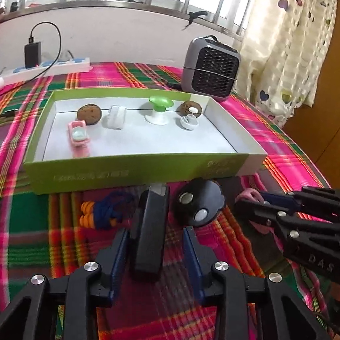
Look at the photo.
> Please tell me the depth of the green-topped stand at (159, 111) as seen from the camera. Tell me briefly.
Relative to the camera, the green-topped stand at (159, 111) sits at a depth of 23.2 cm.
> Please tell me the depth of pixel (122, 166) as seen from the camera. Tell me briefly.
Relative to the camera, pixel (122, 166) sits at a depth of 13.2 cm.
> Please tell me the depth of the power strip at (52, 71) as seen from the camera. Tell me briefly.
Relative to the camera, the power strip at (52, 71) sits at a depth of 32.0 cm.
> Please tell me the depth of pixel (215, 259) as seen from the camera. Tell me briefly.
Relative to the camera, pixel (215, 259) sits at a depth of 8.2 cm.
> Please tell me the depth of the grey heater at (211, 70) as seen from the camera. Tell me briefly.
Relative to the camera, the grey heater at (211, 70) sits at a depth of 31.8 cm.
